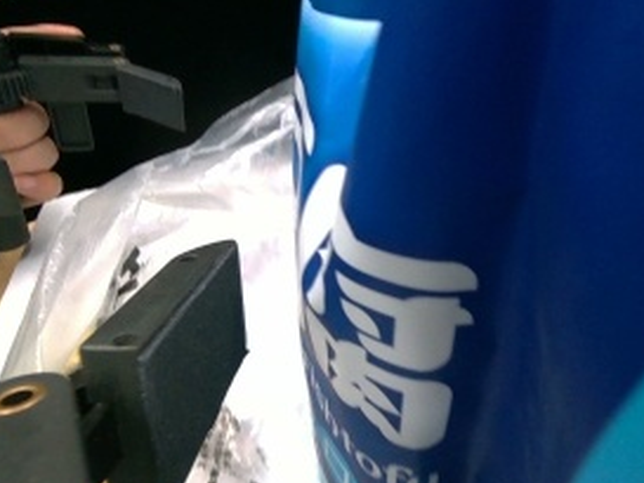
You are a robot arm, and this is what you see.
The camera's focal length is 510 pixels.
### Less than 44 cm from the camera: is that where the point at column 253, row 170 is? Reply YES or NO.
YES.

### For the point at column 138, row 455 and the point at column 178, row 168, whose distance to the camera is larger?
The point at column 178, row 168.

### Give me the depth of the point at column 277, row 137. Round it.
~23 cm.

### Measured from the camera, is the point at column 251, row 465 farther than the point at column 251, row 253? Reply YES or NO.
NO.

